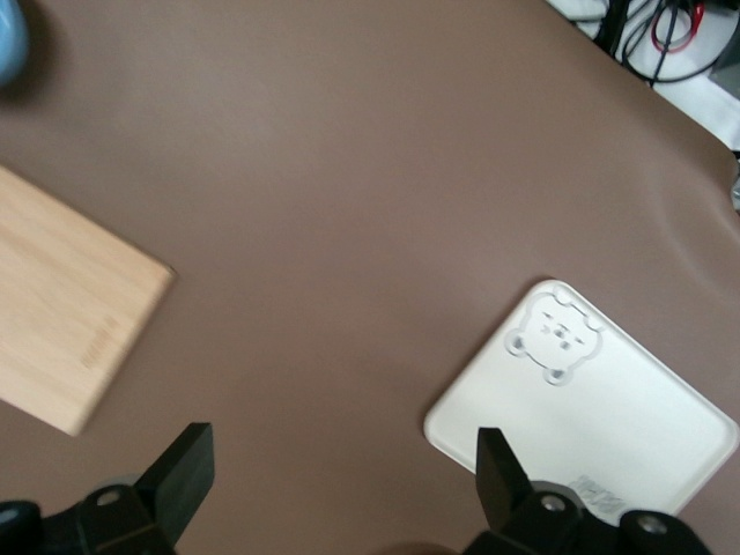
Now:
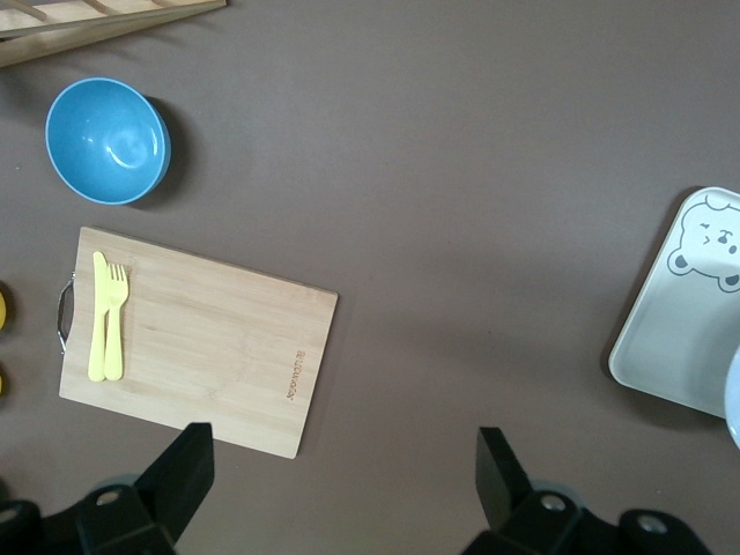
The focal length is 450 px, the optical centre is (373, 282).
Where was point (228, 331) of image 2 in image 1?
[34, 272]
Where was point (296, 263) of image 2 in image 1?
[137, 223]
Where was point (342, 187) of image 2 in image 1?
[211, 162]
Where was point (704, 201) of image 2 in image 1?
[552, 292]
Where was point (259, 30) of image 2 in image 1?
out of view
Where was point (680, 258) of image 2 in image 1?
[517, 339]
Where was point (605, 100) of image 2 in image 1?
[491, 167]
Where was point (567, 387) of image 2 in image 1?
[380, 434]
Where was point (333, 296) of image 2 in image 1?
[165, 271]
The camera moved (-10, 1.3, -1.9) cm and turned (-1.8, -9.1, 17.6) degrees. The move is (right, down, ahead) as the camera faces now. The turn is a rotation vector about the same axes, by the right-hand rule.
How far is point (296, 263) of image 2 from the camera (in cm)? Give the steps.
Match in image 1: (137, 223)
Lens distortion: small
Corrected for the turn = (137, 223) rotated by (1.8, 9.1, -17.6) degrees = (212, 272)
Parallax in x = 212 - 296 = -84 px
Pixels from centre = 212 - 373 = -161 px
Depth = (focal length * move right - pixels from centre * move ahead) / parallax = (450 * (-10) - (-161) * (-1.9)) / (-84) = (-4500 - 305.9) / (-84) = -4805.9 / (-84) = 57.2 cm
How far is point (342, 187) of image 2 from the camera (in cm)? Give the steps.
Match in image 1: (211, 162)
Lens distortion: small
Corrected for the turn = (211, 162) rotated by (1.8, 9.1, -17.6) degrees = (257, 195)
Parallax in x = 257 - 342 = -85 px
Pixels from centre = 257 - 373 = -116 px
Depth = (focal length * move right - pixels from centre * move ahead) / parallax = (450 * (-10) - (-116) * (-1.9)) / (-85) = (-4500 - 220.4) / (-85) = -4720.4 / (-85) = 55.5 cm
